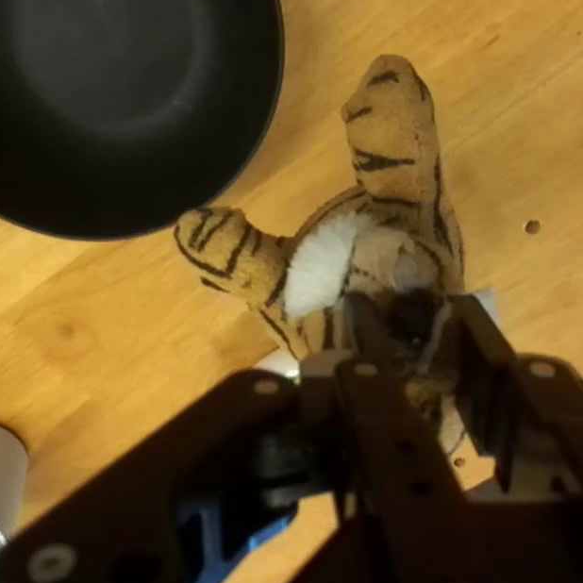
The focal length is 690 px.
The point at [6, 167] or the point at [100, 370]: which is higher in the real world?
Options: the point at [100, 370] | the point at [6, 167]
the point at [6, 167]
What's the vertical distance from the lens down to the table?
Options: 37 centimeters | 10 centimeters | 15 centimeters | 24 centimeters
37 centimeters
